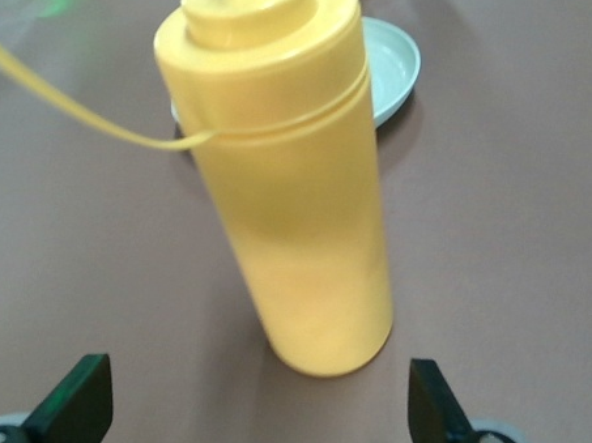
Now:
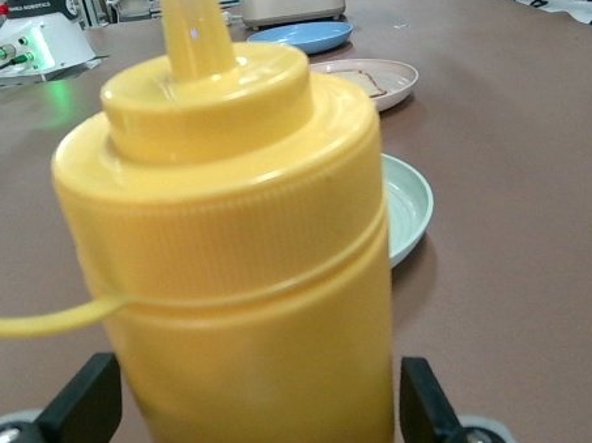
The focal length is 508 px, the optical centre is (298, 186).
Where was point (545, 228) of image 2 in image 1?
[517, 78]
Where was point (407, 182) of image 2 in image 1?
[397, 46]
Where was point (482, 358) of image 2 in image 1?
[456, 185]
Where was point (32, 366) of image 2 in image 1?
[100, 218]
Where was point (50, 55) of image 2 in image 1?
out of view
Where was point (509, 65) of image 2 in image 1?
out of view
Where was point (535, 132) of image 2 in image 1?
out of view
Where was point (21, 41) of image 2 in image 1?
out of view
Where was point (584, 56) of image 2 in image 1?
out of view
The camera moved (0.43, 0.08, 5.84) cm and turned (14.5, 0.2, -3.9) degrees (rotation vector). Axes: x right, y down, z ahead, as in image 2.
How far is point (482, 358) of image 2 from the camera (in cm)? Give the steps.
Match in image 1: (456, 185)
Lens distortion: small
Without the rotation = (456, 185) rotated by (-14.5, -0.2, 3.9) degrees = (455, 327)
Parallax in y = 327 - 358 = -31 px
Pixels from centre = 327 - 186 = 141 px
Depth = (focal length × move down - pixels from centre × move ahead) / parallax = (508 × 0.08 - 141 × 5.84) / (-31) = (40.64 - 823.44) / (-31) = -782.8 / (-31) = 25.3 cm
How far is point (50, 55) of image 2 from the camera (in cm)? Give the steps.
Match in image 1: out of view, so can't triangulate
Depth ≈ 98.1 cm
